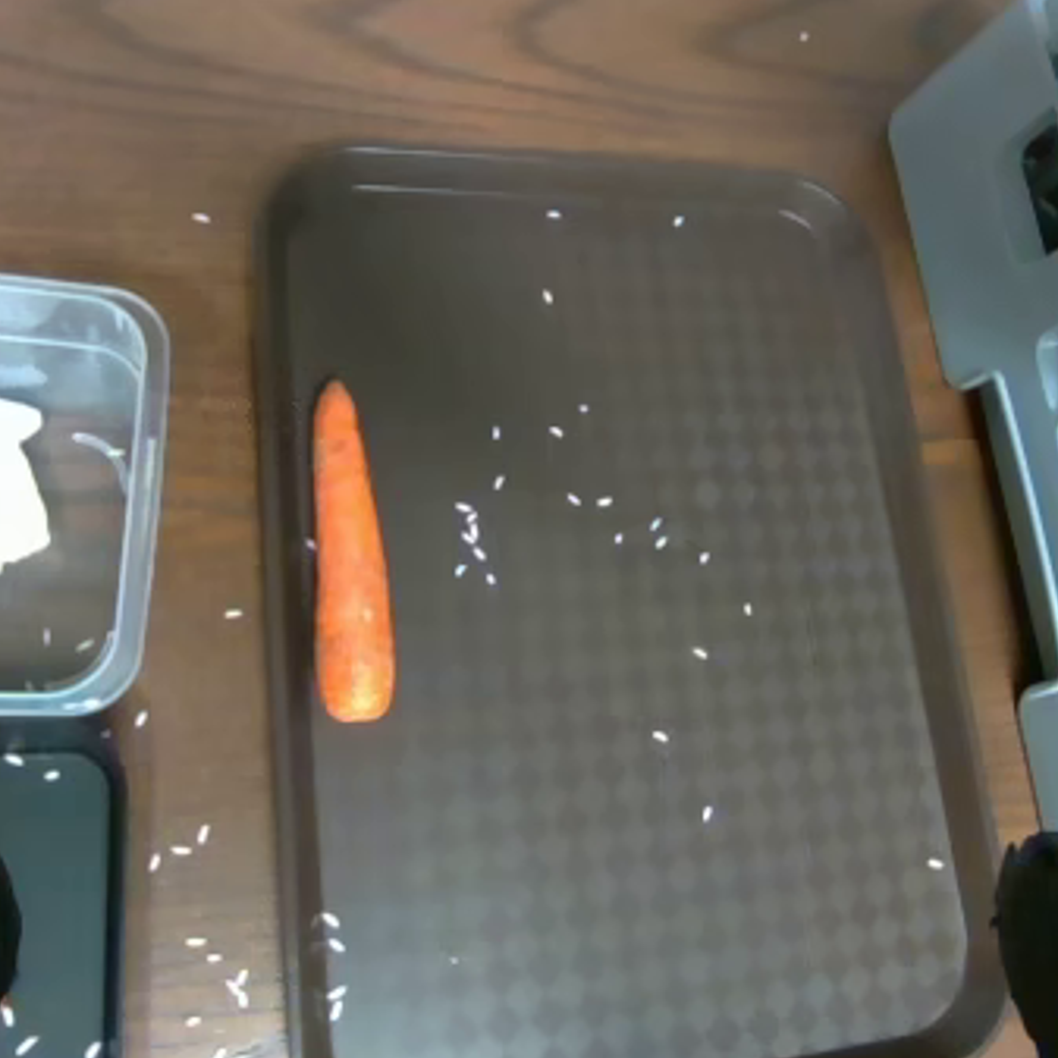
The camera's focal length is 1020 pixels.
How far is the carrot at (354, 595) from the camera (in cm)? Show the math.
True size ≈ 13.0 cm
Edges: (351, 396), (357, 720)
Apparent size = sqrt((357 - 351)^2 + (720 - 396)^2) = 324 px
Depth = focal length * true size / apparent size = 1020 * 13.0 / 324 = 40.9 cm
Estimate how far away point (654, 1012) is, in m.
0.393
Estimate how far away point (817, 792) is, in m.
0.433
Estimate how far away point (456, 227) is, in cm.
45.8
